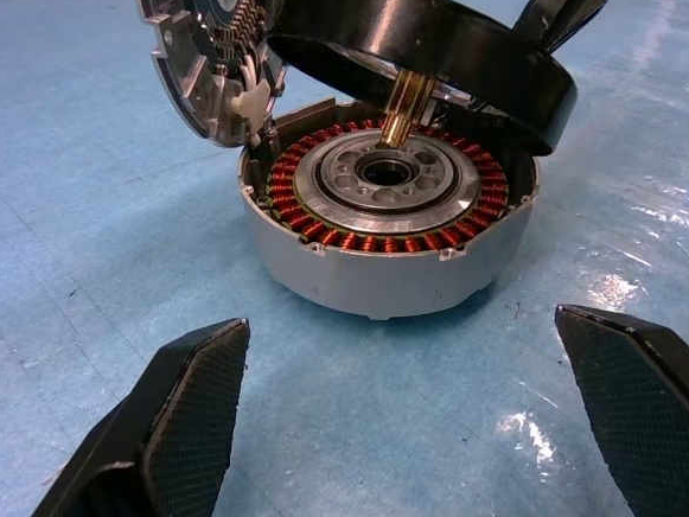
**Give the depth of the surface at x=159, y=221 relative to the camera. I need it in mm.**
171

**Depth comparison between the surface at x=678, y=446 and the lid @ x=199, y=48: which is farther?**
lid @ x=199, y=48

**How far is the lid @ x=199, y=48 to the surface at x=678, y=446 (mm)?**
122

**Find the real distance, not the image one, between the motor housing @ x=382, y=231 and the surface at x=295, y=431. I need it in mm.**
55

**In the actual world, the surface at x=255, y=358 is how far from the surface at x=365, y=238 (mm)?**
44

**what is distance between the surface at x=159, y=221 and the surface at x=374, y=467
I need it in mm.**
116

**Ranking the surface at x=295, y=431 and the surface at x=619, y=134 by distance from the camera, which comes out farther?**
surface at x=619, y=134

